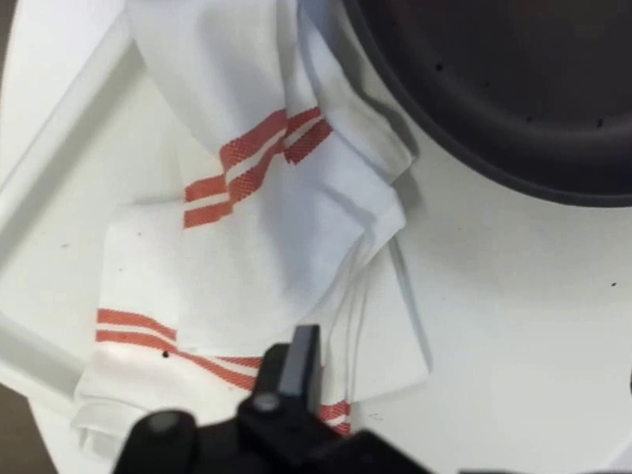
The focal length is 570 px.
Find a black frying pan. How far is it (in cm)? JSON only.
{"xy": [608, 103], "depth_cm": 35.5}
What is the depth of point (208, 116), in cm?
25.4
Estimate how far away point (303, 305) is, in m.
0.29
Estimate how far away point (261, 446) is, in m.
0.11
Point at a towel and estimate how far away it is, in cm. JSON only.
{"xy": [243, 261], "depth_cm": 28.1}
